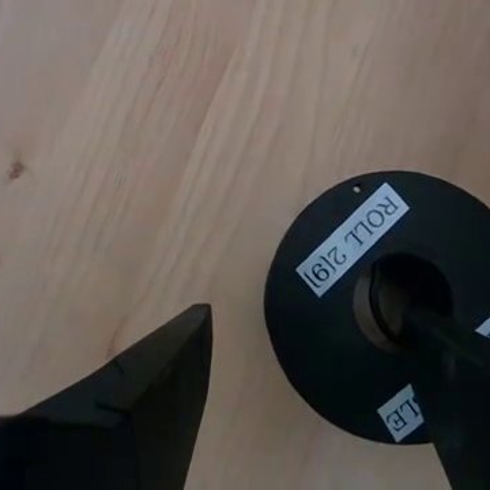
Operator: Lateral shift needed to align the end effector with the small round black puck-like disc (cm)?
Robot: right: 2.1
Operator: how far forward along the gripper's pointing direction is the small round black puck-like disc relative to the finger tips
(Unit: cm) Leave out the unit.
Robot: 1.1
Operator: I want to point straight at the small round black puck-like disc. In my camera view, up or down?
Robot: up
